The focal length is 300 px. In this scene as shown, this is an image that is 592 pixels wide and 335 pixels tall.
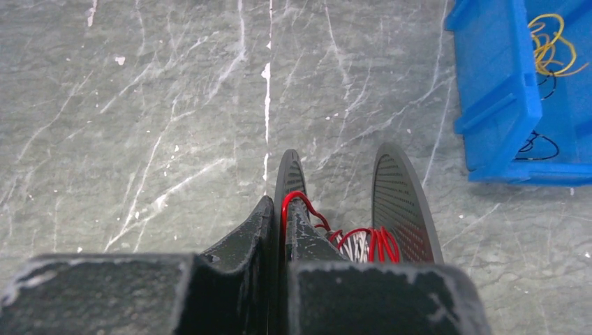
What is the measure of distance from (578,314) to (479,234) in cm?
11.8

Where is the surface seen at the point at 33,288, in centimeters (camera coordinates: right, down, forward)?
(-2.8, 1.3, 3.2)

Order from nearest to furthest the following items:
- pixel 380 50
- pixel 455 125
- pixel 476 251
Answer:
pixel 476 251 < pixel 455 125 < pixel 380 50

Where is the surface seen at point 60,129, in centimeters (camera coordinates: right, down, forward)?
(-27.0, -4.6, 34.2)

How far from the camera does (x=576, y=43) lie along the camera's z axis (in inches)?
13.48

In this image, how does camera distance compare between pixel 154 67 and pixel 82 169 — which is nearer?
pixel 82 169

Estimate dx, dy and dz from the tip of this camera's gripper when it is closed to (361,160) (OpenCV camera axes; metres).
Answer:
(0.080, -0.028, 0.187)

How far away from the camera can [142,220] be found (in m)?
0.32

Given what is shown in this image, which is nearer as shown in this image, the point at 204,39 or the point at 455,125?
the point at 455,125

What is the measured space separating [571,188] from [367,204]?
229mm

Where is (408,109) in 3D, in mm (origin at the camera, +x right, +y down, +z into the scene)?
(131, -69, 350)

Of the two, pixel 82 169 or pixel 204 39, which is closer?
pixel 82 169

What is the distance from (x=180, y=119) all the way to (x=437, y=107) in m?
0.30

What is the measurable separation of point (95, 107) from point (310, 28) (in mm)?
274

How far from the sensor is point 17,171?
33.1 centimetres

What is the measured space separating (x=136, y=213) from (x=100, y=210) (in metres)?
0.04

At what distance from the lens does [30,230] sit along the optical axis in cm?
31.7

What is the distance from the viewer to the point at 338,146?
339 millimetres

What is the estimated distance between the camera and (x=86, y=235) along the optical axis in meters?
0.32

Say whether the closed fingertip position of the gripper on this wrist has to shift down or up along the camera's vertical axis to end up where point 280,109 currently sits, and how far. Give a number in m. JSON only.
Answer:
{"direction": "up", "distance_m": 0.086}

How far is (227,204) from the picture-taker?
0.32 meters

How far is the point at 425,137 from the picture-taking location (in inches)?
13.49

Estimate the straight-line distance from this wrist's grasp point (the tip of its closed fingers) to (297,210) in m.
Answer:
0.03

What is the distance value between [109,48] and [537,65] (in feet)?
1.68

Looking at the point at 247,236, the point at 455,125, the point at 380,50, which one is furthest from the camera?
the point at 380,50

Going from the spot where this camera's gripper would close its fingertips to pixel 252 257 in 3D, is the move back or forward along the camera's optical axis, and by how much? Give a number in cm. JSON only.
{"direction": "back", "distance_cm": 7.0}

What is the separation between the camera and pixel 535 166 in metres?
0.28
